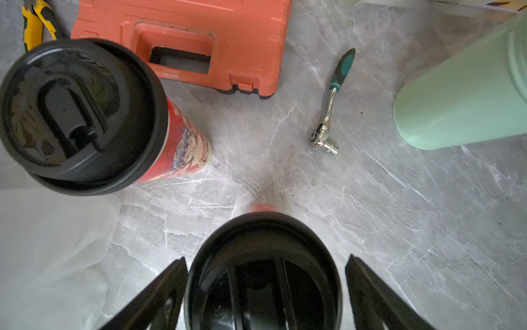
If the mint-green cup @ (461, 94) were pushed farther away from the gripper in the camera view, which side of the gripper would it end up on, left or right? Answer: Right
Coming at the chrome ratchet @ (319, 136) from the same side as the mint-green cup @ (461, 94): is that the right or left in the camera image? Answer: Right
